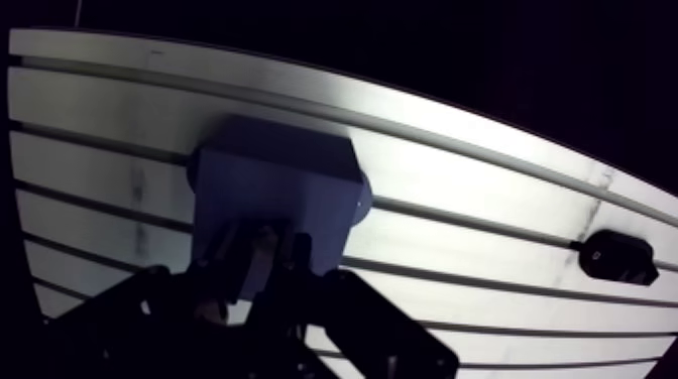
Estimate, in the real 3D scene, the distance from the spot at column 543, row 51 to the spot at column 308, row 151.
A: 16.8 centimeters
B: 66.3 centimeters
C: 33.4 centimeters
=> A
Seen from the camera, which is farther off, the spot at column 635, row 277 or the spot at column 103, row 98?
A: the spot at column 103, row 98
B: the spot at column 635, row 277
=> B
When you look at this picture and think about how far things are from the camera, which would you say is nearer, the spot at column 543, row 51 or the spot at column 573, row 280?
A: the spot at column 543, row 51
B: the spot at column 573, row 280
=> A
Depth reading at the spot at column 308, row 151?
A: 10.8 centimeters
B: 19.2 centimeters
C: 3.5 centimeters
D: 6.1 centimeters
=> B
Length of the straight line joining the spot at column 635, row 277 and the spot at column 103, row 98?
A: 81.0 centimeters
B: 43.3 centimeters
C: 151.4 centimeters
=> B
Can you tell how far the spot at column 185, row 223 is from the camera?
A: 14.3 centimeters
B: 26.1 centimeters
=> B
